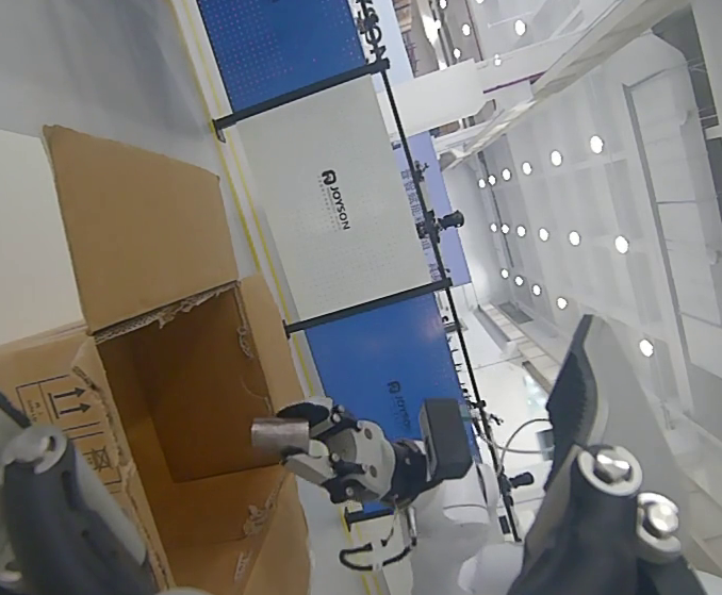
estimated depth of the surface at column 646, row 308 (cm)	617
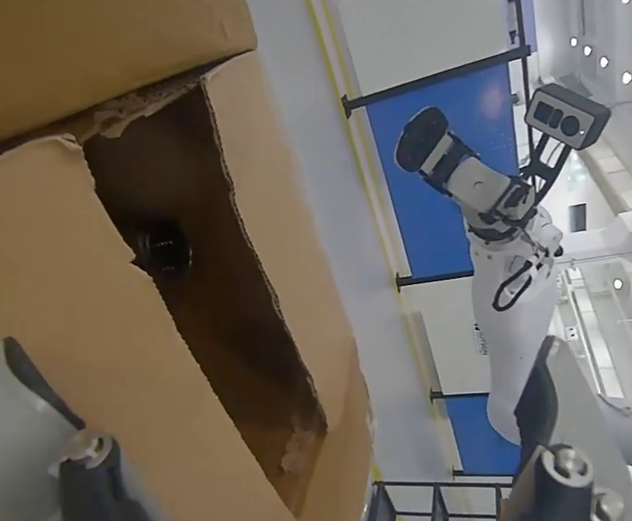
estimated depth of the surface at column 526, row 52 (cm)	258
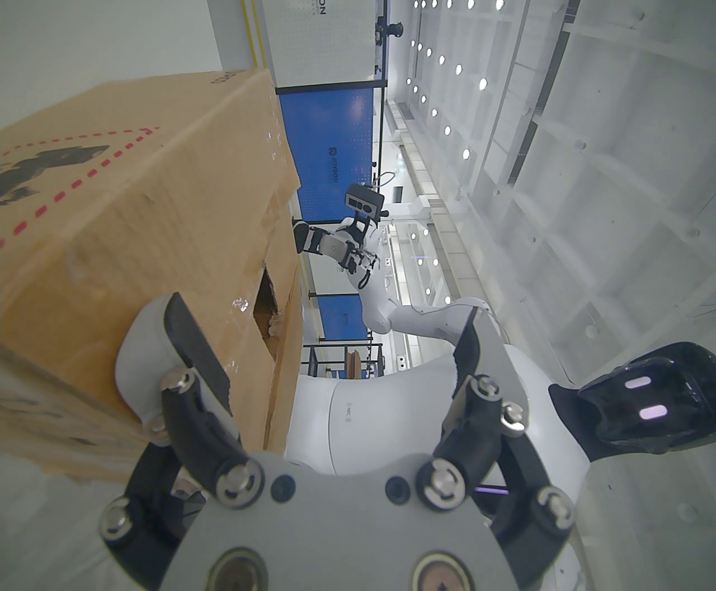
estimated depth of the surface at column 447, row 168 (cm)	621
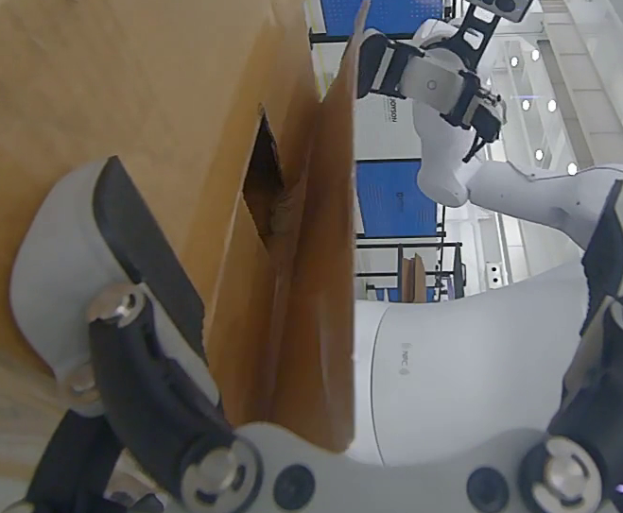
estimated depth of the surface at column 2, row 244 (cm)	9
